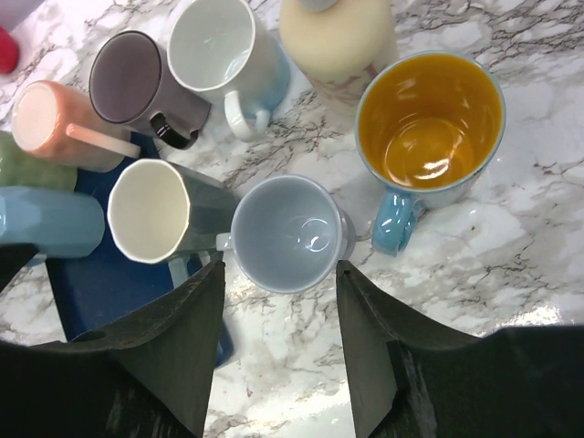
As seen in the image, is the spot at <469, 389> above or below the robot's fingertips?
below
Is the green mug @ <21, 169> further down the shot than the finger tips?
no
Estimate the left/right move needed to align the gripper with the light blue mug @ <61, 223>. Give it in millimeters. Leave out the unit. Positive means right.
-248
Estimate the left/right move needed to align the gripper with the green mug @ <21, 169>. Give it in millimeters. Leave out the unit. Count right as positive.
-303
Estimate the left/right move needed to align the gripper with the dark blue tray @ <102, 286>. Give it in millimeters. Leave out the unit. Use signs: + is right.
-230
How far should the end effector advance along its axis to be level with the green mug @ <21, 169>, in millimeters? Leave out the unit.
226
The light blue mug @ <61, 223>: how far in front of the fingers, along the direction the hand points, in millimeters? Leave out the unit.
170
